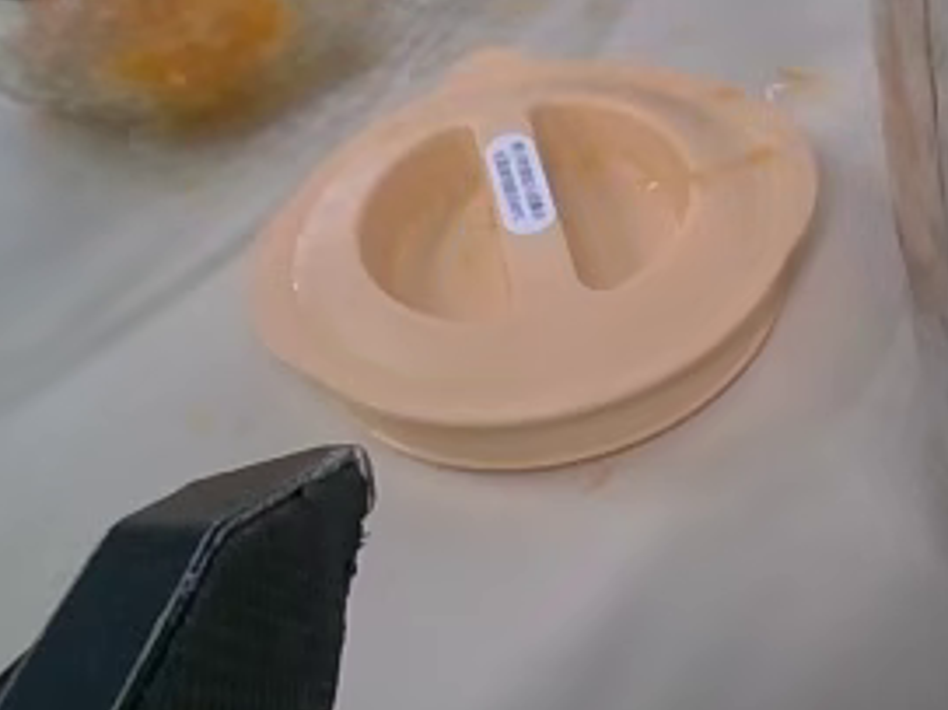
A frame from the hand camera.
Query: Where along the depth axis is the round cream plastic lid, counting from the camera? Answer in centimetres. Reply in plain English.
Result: 30.8 cm, roughly.
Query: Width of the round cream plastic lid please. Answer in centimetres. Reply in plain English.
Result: My estimate is 12.5 cm.
